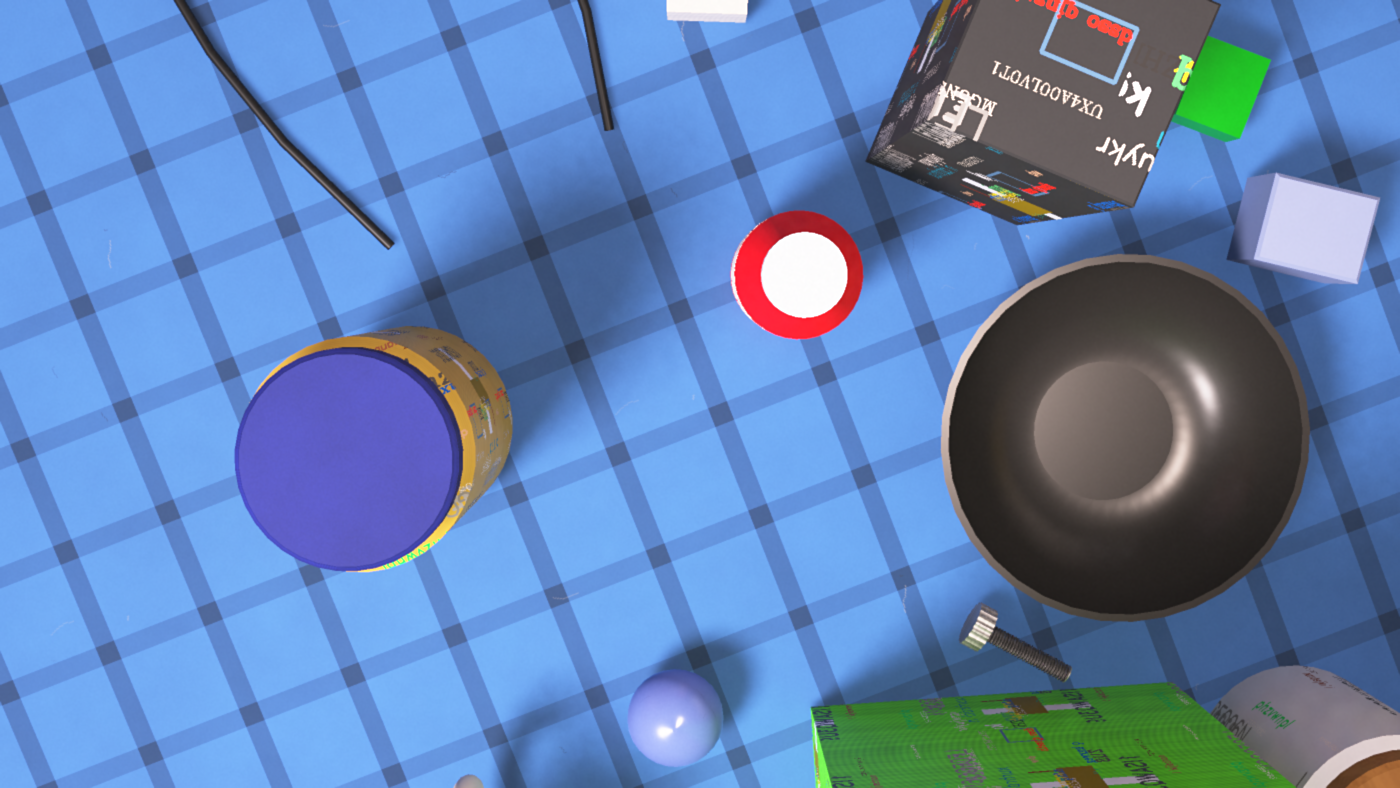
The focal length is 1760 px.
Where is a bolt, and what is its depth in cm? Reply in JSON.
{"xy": [987, 631], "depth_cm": 72.9}
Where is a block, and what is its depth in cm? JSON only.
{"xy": [1221, 90], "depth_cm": 71.4}
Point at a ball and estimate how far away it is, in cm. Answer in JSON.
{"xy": [675, 718], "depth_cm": 71.0}
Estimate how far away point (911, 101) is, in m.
0.62
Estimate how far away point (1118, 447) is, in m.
0.74
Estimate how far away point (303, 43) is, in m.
0.73
